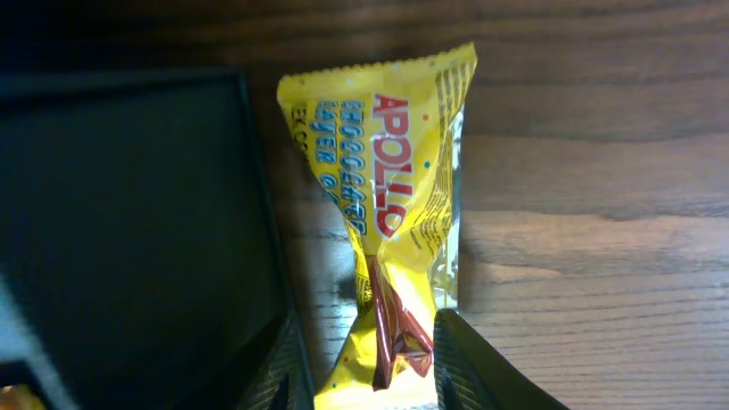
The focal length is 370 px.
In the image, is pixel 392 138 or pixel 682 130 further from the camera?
pixel 682 130

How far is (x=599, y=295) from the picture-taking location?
0.432 ft

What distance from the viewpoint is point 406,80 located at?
9.0 centimetres

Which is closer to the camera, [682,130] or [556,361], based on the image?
[682,130]

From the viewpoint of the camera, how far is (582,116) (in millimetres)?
111

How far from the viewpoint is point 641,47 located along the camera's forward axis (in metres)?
0.103

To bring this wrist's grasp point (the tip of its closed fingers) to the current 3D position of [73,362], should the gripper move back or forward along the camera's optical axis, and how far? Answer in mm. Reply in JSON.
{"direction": "back", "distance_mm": 46}

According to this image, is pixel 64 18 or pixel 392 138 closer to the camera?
pixel 392 138

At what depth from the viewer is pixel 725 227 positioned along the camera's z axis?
0.394ft

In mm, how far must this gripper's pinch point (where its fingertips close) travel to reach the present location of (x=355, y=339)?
15

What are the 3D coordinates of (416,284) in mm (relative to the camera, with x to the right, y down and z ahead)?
(15, 22, 99)

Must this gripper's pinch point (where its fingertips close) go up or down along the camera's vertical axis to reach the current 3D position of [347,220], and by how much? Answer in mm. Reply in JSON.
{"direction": "up", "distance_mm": 30}

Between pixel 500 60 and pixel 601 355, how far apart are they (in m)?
0.118

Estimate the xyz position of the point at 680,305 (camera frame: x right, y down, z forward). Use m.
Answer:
(0.114, 0.037, 0.131)

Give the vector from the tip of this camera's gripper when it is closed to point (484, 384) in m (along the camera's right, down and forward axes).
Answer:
(0.020, -0.006, -0.036)

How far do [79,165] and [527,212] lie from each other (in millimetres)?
119

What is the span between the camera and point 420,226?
9.8cm

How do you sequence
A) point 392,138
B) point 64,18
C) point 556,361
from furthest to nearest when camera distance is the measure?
point 556,361 > point 64,18 > point 392,138

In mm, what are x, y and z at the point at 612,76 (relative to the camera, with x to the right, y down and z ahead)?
(73, -37, 106)

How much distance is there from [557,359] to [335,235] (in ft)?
0.326

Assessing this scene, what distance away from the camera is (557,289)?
13.2 centimetres

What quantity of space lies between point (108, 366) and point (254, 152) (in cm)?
7.4

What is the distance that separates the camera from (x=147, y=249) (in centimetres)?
6.5

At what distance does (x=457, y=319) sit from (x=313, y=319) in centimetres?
7.2

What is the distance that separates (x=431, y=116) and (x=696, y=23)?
0.265 ft

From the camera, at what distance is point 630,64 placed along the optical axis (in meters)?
0.105

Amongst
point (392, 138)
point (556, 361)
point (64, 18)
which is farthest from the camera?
point (556, 361)
